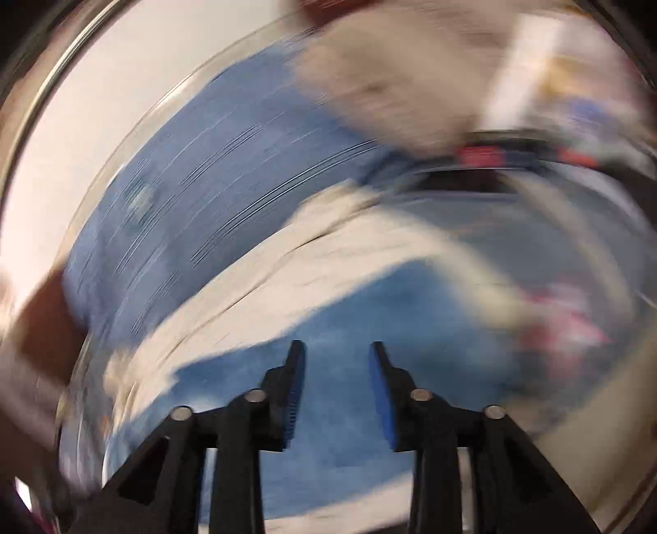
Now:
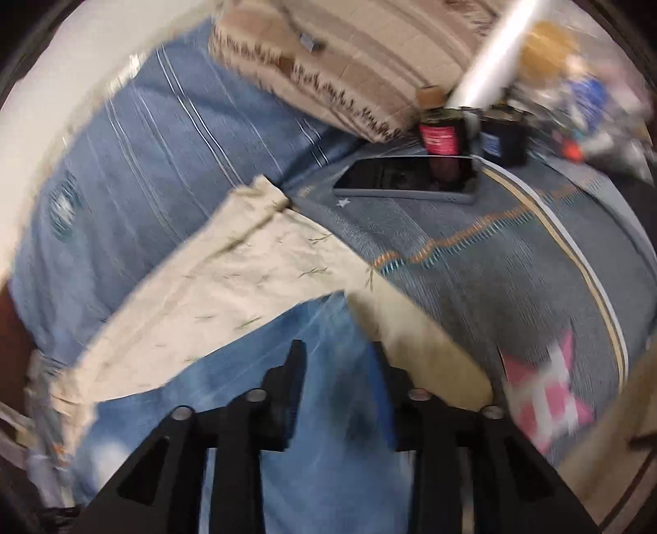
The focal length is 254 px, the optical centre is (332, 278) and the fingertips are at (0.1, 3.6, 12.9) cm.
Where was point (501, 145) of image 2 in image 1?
[524, 158]
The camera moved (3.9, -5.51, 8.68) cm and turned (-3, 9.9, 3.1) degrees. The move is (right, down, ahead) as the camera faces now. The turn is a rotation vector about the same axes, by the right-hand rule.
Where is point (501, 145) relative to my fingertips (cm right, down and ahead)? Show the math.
Match in image 1: (524, 158)
Lens distortion: too large to triangulate
Depth by eye ~ 18.6 cm
Right of the camera ~ 17.0 cm
Down from the camera ~ -13.4 cm
From the fingertips = (right, down, depth) - fingertips = (17.0, -13.4, 18.6) - (0.1, 3.6, 12.9) = (16.9, -17.0, 5.7) cm
Would closing now pinch that exact spot? no
